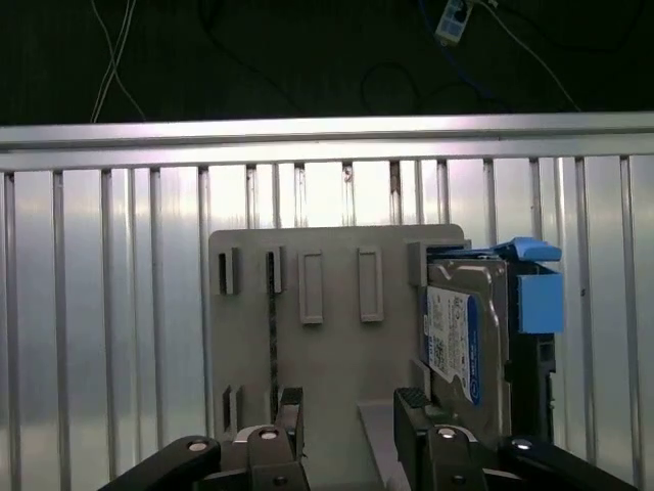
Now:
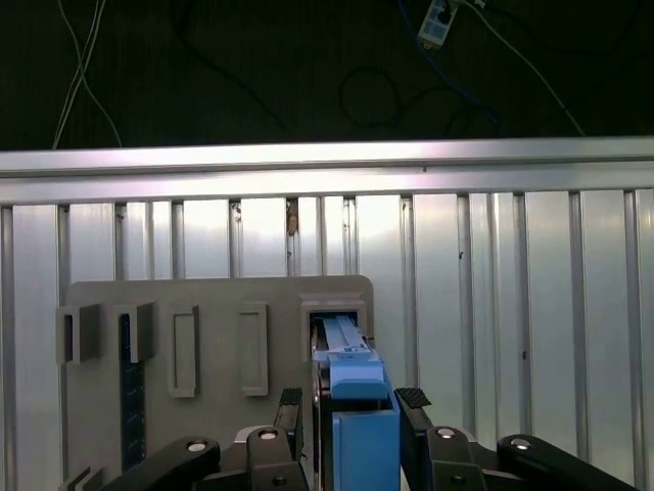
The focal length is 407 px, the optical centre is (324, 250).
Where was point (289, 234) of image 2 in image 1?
[391, 191]
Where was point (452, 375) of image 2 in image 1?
hidden
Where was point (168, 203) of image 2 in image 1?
[291, 165]
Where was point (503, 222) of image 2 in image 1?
[566, 182]
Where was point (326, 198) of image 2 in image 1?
[422, 162]
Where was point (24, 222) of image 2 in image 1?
[169, 181]
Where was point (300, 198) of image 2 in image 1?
[401, 161]
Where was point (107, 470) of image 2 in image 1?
[247, 387]
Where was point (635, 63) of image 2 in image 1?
[638, 60]
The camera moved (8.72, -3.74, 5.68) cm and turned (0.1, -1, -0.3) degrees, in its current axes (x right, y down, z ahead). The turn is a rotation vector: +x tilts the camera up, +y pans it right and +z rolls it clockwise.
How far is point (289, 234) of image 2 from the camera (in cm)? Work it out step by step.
In image 1: (391, 191)
Lens distortion: small
Corrected for the turn = (391, 191) rotated by (-0.1, 1, 0.3) degrees = (399, 192)
Disparity in x = 399 − 289 = 110 px
Pixels from centre = 399 − 324 = 75 px
Depth = (focal length × move right − pixels from centre × move ahead) / disparity = (407 × 8.72 − 75 × 5.68) / 110 = (3549.04 − 426) / 110 = 3123.04 / 110 = 28.4 cm
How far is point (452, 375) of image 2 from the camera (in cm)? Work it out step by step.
In image 1: hidden, so can't triangulate
Depth by eye ≈ 28.1 cm
